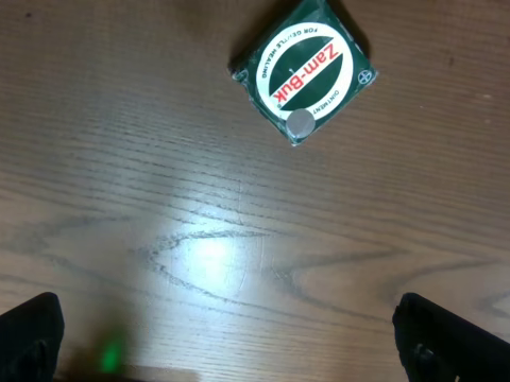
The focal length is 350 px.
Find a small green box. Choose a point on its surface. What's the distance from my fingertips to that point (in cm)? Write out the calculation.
Where the fingertips would meet: at (222, 313), depth ≈ 9.5 cm
Small green box: at (304, 73), depth ≈ 19.7 cm
Ahead = object depth - fingertip depth = 19.7 - 9.5 = 10.2 cm
Right of the fingertips ≈ 4.6 cm
Down from the fingertips ≈ -10.1 cm
Distance = sqrt(ahead^2 + right^2 + down^2) = sqrt(10.2^2 + 4.6^2 + (-10.1)^2) = 15.1 cm
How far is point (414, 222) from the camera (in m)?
0.271
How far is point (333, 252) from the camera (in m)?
0.281
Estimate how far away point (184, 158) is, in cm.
24.3
